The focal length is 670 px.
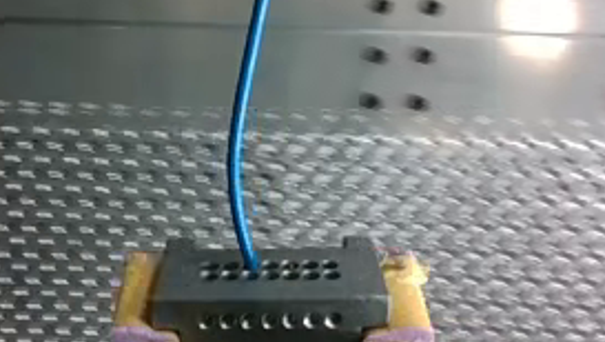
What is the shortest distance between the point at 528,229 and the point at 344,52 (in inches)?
7.15

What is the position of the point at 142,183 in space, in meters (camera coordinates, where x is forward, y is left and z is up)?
(0.462, 0.112, -0.009)

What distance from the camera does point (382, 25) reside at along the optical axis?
43.5 centimetres

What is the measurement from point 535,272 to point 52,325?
0.356m

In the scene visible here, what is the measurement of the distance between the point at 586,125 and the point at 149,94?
0.292 metres

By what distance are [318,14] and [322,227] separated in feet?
0.483

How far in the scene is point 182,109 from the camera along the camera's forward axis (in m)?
0.448

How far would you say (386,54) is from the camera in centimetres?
44.0

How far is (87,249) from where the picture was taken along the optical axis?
1.553ft

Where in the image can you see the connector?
[267,294]

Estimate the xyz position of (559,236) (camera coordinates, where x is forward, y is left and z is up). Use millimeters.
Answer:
(482, -181, -46)

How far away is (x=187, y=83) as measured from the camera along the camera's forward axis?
44.3cm

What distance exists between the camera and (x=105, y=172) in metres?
0.459

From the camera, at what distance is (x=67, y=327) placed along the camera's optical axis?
1.604 feet

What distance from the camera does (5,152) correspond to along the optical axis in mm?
453
